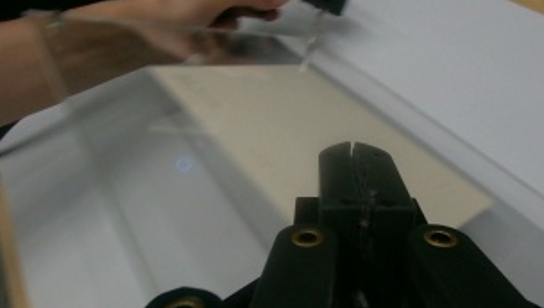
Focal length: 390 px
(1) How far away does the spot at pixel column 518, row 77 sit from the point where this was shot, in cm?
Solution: 31.4 centimetres
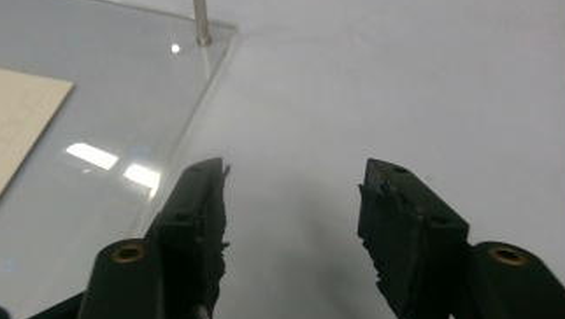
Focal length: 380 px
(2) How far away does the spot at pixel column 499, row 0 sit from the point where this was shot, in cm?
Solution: 24.6 centimetres
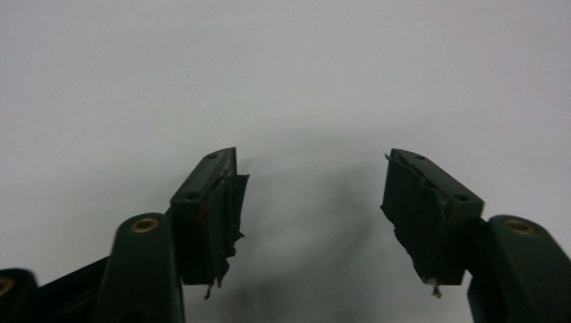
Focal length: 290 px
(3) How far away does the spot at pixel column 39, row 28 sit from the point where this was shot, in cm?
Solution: 17.2 centimetres
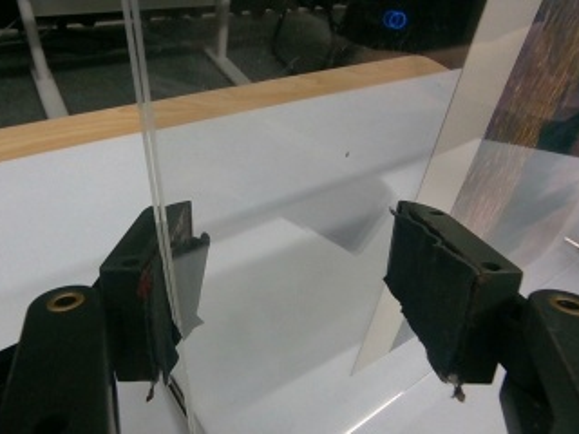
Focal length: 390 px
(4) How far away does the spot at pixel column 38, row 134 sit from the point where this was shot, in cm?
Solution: 33.8 centimetres
